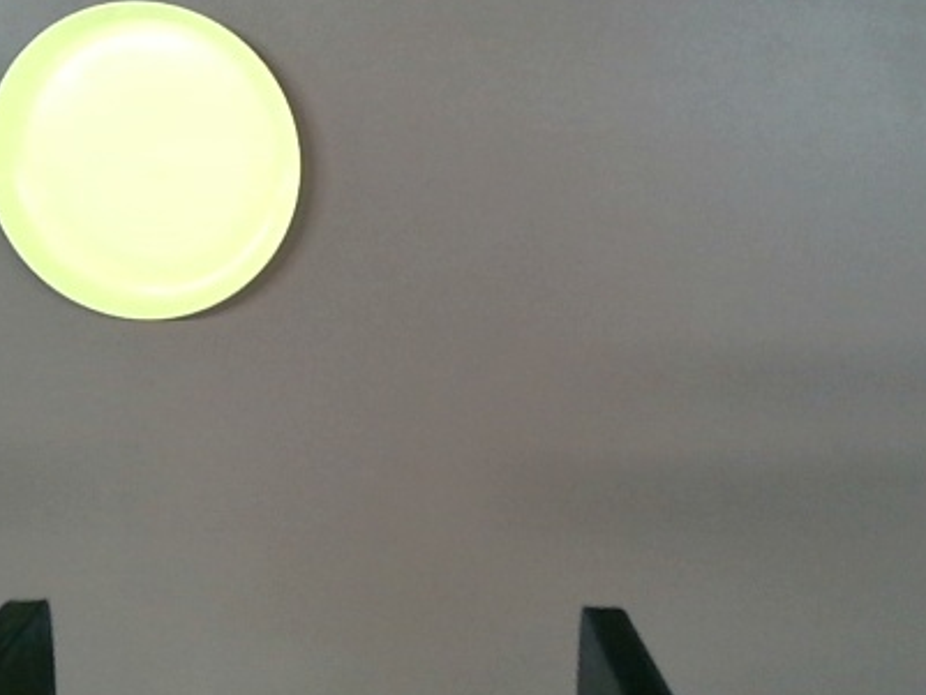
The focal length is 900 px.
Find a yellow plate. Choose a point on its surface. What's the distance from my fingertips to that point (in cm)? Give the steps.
Where the fingertips would meet: pixel (325, 629), depth ≈ 16.4 cm
Yellow plate: pixel (144, 162), depth ≈ 53.3 cm
Ahead = object depth - fingertip depth = 53.3 - 16.4 = 36.9 cm
Right of the fingertips ≈ -13.2 cm
Down from the fingertips ≈ -14.4 cm
Straight-line distance = sqrt(ahead^2 + right^2 + down^2) = sqrt(36.9^2 + (-13.2)^2 + (-14.4)^2) = 41.8 cm
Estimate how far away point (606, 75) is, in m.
0.529
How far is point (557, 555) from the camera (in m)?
0.580
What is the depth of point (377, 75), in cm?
52.9
